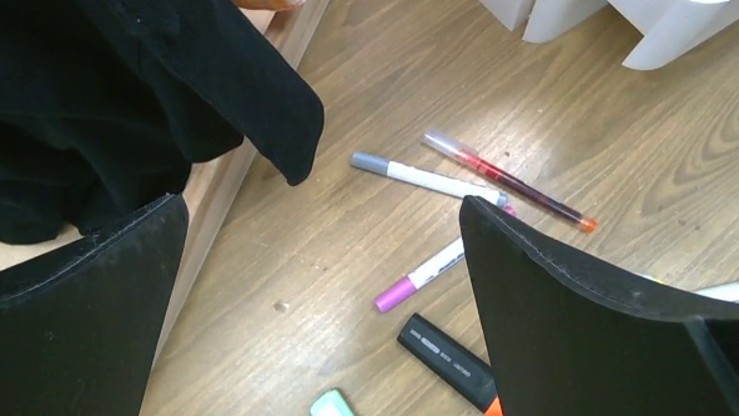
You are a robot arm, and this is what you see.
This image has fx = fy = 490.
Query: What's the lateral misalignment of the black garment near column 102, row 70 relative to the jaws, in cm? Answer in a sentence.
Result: Laterally, the black garment near column 102, row 70 lies away from the gripper tips by 12.2 cm left.
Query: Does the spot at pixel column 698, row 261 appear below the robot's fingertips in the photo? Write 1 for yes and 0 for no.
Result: 1.
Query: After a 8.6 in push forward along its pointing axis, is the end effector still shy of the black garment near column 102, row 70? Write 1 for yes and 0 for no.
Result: 0
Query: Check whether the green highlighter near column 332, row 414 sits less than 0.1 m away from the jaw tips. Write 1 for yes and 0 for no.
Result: 0
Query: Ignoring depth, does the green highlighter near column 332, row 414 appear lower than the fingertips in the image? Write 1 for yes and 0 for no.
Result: 1.
